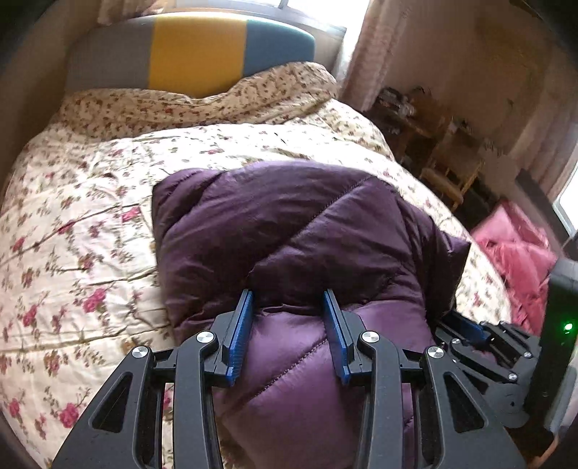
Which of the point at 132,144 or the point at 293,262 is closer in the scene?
the point at 293,262

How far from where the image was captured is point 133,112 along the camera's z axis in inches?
21.63

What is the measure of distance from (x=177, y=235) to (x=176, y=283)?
0.100 ft

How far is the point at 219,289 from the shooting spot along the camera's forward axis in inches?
4.83

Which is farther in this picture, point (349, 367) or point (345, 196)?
point (345, 196)

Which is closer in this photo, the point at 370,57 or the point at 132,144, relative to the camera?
the point at 132,144

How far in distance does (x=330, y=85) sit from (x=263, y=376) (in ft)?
3.703

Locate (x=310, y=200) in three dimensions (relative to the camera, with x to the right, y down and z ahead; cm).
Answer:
(1.3, -2.4, 13.0)

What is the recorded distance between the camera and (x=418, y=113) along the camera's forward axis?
1.404 meters

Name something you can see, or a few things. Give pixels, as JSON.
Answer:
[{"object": "padded headboard", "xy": [194, 47]}, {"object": "cream quilt", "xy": [72, 223]}]

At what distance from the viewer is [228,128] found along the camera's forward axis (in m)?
0.565

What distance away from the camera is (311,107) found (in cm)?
86.7

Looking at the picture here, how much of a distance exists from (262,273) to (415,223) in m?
0.117

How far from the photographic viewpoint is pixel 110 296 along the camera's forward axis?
15.8 centimetres

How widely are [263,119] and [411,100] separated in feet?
5.006

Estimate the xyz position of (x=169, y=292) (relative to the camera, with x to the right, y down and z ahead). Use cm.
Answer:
(-7.8, 3.4, 12.9)

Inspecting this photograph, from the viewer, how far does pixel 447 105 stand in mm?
1691

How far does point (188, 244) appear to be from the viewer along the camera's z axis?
0.127 metres
